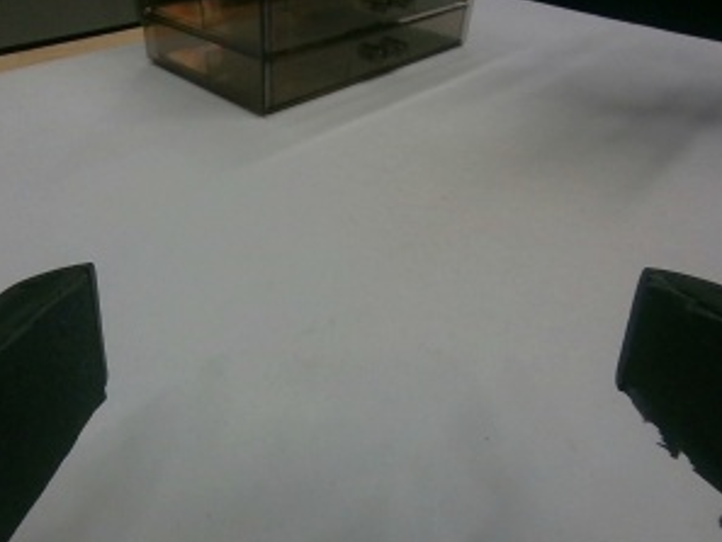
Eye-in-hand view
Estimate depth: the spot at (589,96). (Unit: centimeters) 40.2 centimetres.
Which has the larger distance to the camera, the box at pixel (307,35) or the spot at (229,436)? The box at pixel (307,35).
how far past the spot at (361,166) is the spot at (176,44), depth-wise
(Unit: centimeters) 6.0 centimetres.
